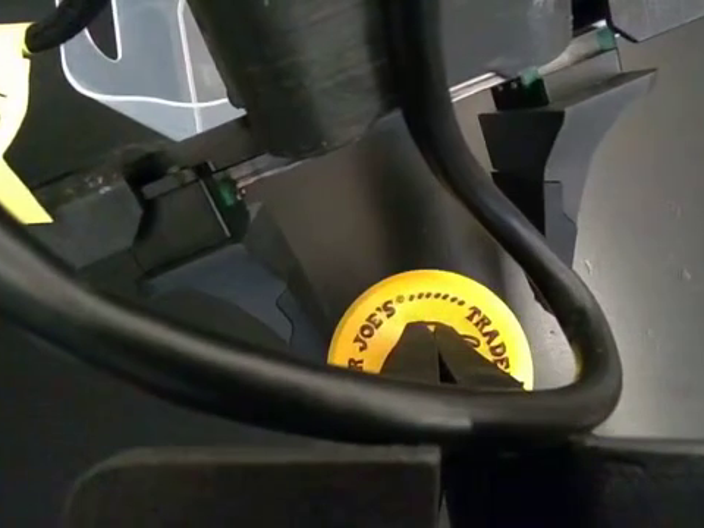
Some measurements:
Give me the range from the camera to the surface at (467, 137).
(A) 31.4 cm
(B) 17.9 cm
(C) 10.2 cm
(B)
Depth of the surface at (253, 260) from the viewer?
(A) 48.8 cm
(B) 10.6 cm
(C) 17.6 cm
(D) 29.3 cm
(B)
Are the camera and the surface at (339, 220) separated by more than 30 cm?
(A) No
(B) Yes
(A)
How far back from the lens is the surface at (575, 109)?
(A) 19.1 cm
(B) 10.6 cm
(B)
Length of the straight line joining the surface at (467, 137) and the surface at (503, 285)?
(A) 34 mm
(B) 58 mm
(B)
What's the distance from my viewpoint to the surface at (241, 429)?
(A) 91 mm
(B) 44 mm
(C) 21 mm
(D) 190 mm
(D)
